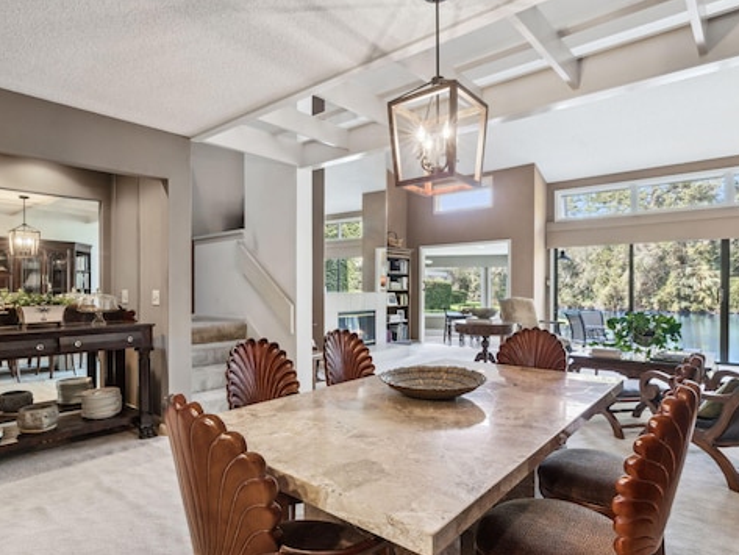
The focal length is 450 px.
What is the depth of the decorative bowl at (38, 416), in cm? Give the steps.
Edge pixels: (16, 418), (59, 418)
Physical span ≈ 30.6 cm
Span in pixels = 59 − 16 = 43 px
Depth = focal length × physical span / span in pixels = 450 × 30.6 / 43 = 320.2 cm
